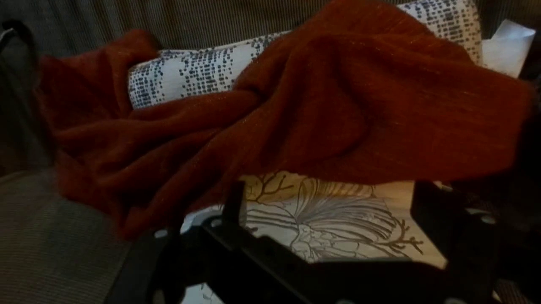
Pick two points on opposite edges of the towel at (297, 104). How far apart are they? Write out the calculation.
Actual size: about 72.7 cm
Edge pixels: (57, 147), (488, 70)
Size in pixels = sqrt((488 - 57)^2 + (147 - 70)^2) = 438 px
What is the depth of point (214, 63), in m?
0.486
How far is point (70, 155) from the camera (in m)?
0.595
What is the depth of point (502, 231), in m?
0.110
